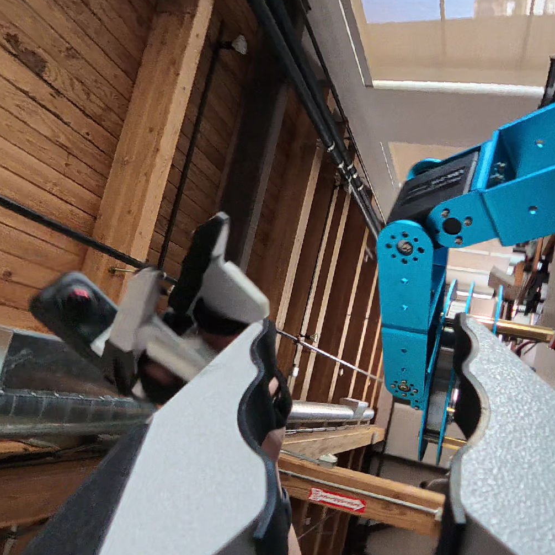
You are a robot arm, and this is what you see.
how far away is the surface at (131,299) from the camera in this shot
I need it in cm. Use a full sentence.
Looking through the camera, the surface at (131,299) is about 25.2 centimetres away.
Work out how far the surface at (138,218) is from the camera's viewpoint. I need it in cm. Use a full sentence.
The surface at (138,218) has a depth from the camera of 297.9 centimetres.
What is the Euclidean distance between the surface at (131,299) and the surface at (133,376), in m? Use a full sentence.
Measured point to point, the surface at (131,299) and the surface at (133,376) are 0.072 metres apart.
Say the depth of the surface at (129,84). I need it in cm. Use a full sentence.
The surface at (129,84) has a depth from the camera of 328.3 centimetres.
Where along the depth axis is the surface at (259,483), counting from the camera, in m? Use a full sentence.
Measured from the camera, the surface at (259,483) is 0.074 metres away.
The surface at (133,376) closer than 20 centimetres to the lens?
Nope.
